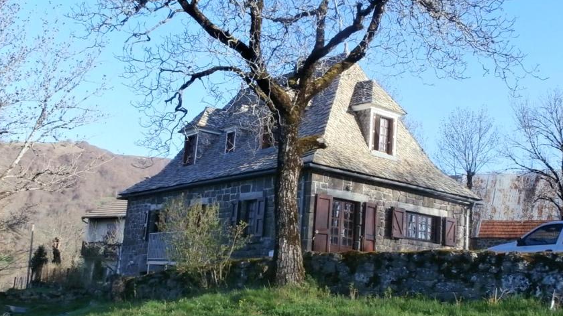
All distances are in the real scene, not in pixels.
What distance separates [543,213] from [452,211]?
47.1 feet

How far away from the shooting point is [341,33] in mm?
12861

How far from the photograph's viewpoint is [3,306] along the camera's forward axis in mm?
21903

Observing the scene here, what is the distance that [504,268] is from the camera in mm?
10009

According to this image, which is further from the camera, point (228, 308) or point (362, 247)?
point (362, 247)

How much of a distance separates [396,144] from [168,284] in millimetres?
9986

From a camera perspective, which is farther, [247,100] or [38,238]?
[38,238]

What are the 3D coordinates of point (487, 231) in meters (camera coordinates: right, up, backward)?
(9.90, -3.57, -31.03)

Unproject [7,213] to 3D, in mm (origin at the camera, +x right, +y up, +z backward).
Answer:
(-13043, -2672, -31603)

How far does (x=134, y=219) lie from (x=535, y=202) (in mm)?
20096

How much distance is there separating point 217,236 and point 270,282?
265cm

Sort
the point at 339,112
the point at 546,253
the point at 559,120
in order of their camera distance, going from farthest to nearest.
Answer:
the point at 559,120
the point at 339,112
the point at 546,253

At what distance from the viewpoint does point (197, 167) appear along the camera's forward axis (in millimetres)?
23390

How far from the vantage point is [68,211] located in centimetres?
6973

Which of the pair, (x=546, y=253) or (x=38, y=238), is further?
(x=38, y=238)

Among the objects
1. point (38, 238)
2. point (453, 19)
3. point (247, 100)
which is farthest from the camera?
point (38, 238)

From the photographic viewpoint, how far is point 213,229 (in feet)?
46.9

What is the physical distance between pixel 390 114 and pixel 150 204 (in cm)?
989

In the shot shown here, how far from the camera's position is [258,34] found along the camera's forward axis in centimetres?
1251

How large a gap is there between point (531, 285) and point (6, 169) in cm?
1800

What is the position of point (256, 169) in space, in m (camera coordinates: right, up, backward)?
(-0.74, -0.34, -18.91)

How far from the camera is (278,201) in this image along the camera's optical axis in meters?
12.4

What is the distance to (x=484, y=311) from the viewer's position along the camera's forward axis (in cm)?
921
